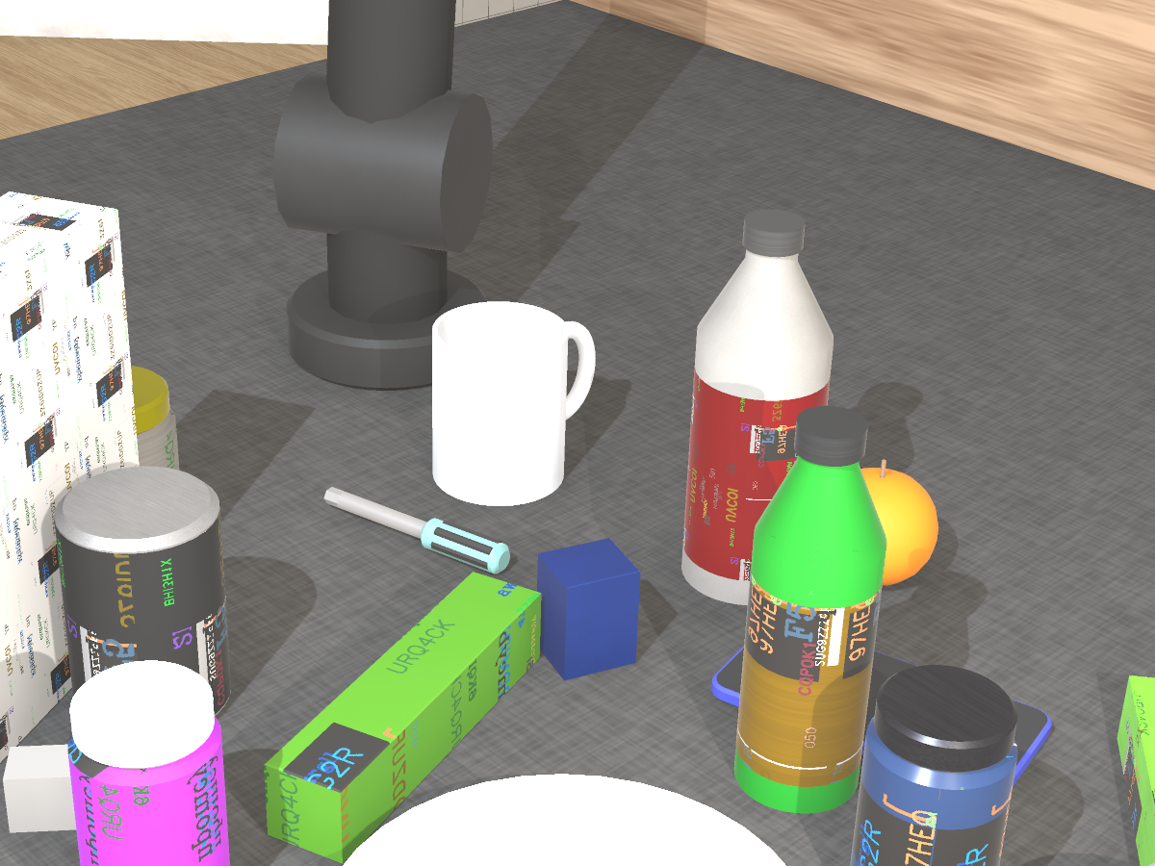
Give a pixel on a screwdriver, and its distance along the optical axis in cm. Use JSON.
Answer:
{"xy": [431, 533], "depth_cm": 108.6}

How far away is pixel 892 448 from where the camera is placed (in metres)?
1.22

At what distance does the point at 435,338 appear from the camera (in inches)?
44.09

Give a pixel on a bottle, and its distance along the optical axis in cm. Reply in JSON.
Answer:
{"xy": [811, 623], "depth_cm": 86.2}

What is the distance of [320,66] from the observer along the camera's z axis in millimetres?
1817

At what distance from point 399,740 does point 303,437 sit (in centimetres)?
35.3

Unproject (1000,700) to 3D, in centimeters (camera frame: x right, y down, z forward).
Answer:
(16.9, 10.7, 80.7)

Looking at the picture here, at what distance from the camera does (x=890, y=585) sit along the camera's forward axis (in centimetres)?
108.1

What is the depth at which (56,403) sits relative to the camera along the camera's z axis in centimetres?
91.5

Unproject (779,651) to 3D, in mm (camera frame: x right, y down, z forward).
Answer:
(87, 95, 875)

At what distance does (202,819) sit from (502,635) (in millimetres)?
204

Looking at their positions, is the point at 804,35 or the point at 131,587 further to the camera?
the point at 804,35

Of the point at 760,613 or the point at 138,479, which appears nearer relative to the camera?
the point at 760,613

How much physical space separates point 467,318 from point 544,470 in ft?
0.32

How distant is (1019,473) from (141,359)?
55.3cm

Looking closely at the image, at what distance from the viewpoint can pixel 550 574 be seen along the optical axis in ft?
3.23

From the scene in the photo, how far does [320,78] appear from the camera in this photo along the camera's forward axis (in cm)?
124.4

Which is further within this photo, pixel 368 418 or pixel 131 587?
pixel 368 418

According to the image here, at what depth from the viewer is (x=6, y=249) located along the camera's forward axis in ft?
2.92
